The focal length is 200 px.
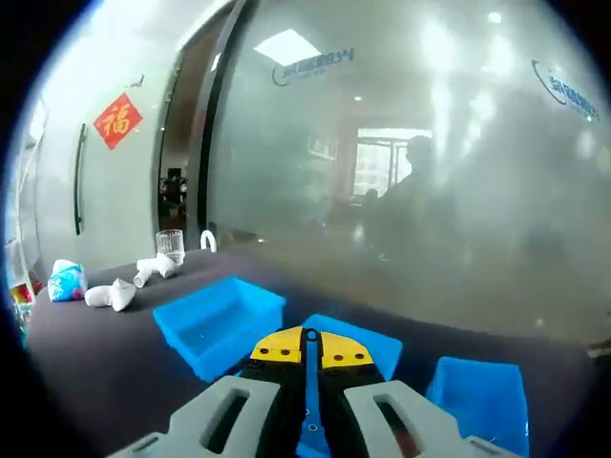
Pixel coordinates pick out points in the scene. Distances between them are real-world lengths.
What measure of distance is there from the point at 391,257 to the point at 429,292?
101 millimetres

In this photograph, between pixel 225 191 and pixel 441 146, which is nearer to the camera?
pixel 441 146

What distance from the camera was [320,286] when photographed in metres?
0.443

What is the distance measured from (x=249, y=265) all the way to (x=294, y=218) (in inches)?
7.05

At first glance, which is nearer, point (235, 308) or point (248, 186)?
point (235, 308)

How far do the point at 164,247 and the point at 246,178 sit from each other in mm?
301

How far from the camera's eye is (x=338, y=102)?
1.155ft

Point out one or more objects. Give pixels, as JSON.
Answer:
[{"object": "dark table", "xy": [86, 353]}]

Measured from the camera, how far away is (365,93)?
0.319 meters

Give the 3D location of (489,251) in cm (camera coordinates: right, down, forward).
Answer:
(29.7, 2.8, 25.3)

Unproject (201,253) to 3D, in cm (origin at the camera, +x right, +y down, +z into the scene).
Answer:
(-35.9, 5.7, 56.1)

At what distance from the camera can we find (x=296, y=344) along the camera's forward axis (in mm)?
84

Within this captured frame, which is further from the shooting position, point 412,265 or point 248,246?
point 248,246

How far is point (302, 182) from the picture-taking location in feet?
1.428

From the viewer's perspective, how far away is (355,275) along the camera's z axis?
0.405 metres

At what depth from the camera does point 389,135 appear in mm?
316

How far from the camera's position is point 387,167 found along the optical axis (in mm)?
332
